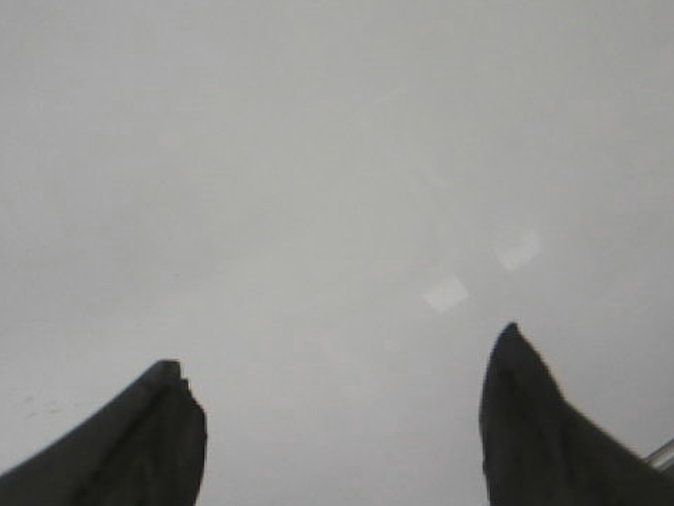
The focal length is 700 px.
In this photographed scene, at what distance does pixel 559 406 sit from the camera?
0.096 m

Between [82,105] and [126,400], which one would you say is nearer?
[126,400]

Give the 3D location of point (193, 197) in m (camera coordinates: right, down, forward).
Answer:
(-0.056, -0.022, 0.275)

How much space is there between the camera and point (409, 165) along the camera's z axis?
0.302 m

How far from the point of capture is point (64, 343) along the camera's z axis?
0.917ft

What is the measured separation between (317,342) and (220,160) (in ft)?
0.318

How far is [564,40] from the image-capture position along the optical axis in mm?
304

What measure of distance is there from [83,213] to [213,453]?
12.8 centimetres

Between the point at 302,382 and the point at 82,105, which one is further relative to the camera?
the point at 302,382

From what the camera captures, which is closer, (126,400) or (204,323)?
(126,400)

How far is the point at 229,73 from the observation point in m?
0.262

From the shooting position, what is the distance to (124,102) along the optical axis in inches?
10.00

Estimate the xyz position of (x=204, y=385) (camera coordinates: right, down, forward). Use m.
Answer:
(-0.058, 0.058, 0.308)

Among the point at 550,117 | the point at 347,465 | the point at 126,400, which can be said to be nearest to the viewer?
the point at 126,400

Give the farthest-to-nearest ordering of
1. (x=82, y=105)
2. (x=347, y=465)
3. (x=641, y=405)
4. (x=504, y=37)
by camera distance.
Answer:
(x=641, y=405) → (x=347, y=465) → (x=504, y=37) → (x=82, y=105)

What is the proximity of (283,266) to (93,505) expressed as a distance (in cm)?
22.2

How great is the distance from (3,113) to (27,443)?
13.5 centimetres

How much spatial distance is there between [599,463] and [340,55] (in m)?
0.218

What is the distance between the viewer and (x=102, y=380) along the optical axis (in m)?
0.291

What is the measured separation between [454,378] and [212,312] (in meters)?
0.132

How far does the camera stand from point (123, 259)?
0.275 m

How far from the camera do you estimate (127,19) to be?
24.4cm

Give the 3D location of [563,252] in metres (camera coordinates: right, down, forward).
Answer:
(0.112, 0.000, 0.347)
